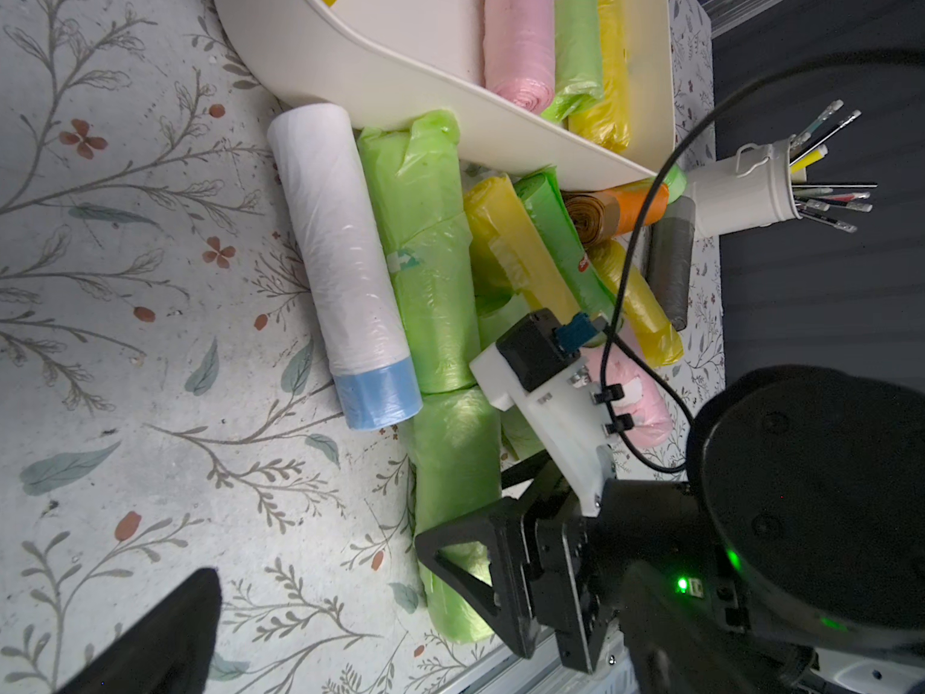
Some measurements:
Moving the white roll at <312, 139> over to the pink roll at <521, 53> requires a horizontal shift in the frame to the right.
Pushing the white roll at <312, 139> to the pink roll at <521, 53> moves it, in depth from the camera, farther
